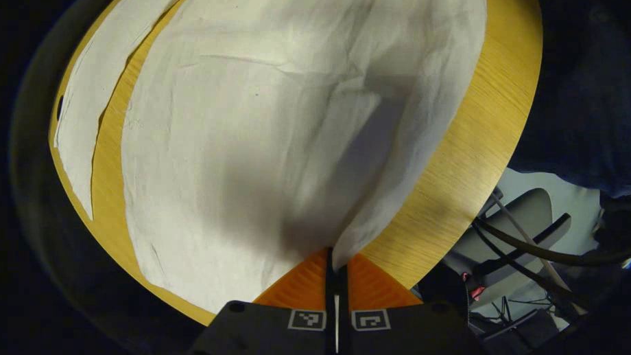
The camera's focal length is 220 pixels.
camera-to-surface at [289, 34] distance: 9.7 cm
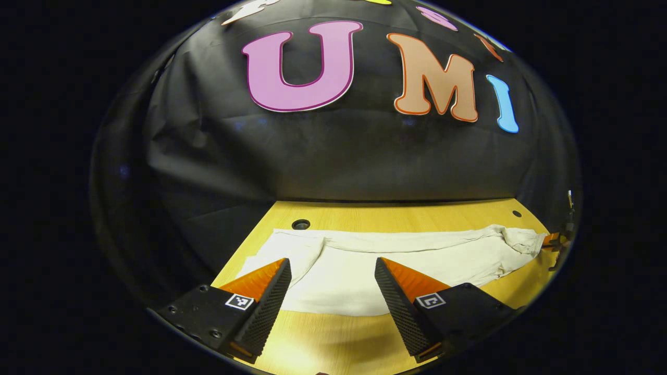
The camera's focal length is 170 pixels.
camera-to-surface at [261, 87] distance: 31.2 cm
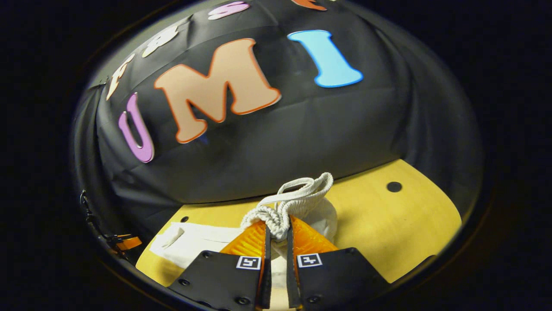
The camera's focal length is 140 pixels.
camera-to-surface at [195, 164] distance: 52.6 cm
